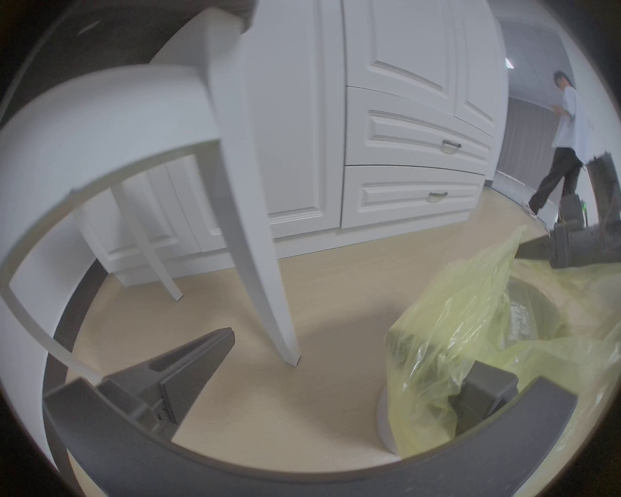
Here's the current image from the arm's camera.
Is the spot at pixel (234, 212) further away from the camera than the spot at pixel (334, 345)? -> No
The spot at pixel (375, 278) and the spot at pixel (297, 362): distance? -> About 294 mm
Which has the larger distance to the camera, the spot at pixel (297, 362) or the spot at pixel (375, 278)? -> The spot at pixel (375, 278)
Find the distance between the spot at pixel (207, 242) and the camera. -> About 404 mm
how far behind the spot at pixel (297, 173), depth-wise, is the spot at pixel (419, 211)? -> About 174 mm
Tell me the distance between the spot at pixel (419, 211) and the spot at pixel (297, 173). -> About 465 mm
